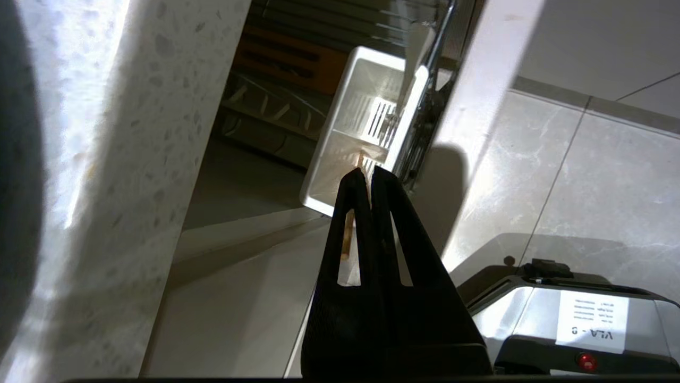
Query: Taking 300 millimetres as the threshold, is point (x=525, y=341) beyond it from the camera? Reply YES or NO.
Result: YES.
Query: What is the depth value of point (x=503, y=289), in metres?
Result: 0.57 metres.
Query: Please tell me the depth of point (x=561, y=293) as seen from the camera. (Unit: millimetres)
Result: 538 millimetres.
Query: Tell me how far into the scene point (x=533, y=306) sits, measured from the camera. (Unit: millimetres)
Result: 547 millimetres.
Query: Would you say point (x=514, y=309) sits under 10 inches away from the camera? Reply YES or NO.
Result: NO.
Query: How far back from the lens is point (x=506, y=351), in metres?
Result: 0.56 metres.
